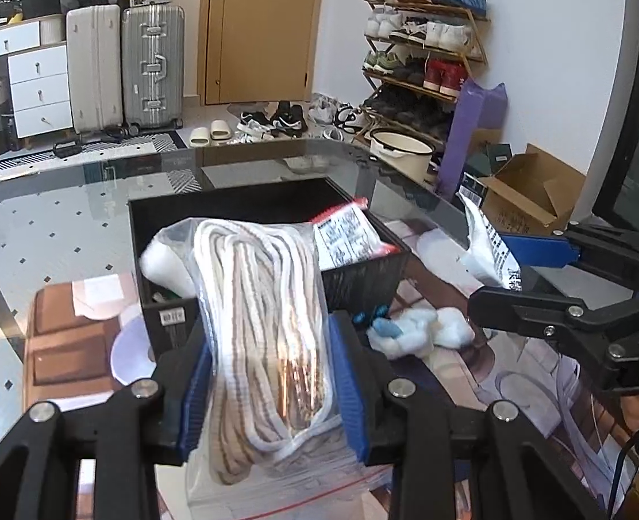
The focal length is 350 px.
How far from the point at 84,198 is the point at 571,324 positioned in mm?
488

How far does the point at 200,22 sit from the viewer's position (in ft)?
6.145

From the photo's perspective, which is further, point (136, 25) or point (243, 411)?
point (136, 25)

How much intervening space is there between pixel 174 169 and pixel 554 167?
1.454 metres

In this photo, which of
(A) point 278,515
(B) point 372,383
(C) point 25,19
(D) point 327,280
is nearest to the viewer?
(B) point 372,383

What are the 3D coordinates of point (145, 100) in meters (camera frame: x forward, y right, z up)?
(1.602, -0.933, 0.862)

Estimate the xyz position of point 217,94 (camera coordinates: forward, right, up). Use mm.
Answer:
(2279, -721, 1202)

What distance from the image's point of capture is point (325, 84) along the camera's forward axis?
2.485m

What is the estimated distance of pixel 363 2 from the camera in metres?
1.875

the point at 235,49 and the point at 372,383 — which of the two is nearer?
the point at 372,383

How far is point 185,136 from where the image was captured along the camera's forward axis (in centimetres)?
172.8

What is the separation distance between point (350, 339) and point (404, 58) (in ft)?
6.484

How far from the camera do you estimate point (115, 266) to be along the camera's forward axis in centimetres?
28.4

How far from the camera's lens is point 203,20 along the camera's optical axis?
187.3 cm

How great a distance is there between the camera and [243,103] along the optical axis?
7.863ft

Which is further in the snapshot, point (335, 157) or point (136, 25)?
point (136, 25)

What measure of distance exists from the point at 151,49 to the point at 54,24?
57.8 cm

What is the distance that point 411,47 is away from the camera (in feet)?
5.113

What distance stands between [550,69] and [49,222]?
173.5 cm

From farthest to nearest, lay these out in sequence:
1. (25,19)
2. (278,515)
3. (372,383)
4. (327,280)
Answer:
(25,19) > (327,280) > (278,515) > (372,383)

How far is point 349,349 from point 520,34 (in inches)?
68.62

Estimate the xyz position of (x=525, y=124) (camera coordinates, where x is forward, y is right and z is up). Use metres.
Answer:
(1.338, 0.972, 0.587)

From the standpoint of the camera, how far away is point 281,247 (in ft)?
0.455
